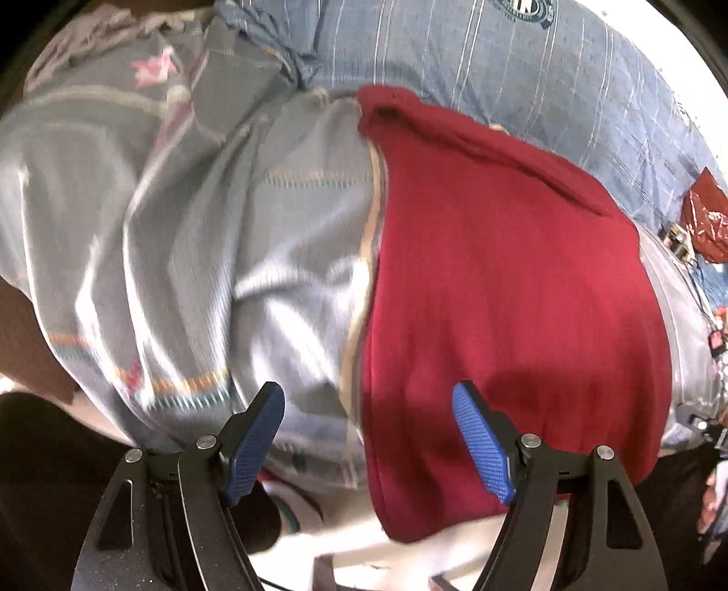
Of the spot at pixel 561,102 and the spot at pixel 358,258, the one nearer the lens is the spot at pixel 358,258.
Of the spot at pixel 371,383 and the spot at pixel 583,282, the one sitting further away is the spot at pixel 583,282.
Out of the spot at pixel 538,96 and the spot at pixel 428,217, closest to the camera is the spot at pixel 428,217.
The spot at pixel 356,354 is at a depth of 0.135 m.
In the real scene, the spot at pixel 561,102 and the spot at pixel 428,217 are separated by 0.355 m, point to point.
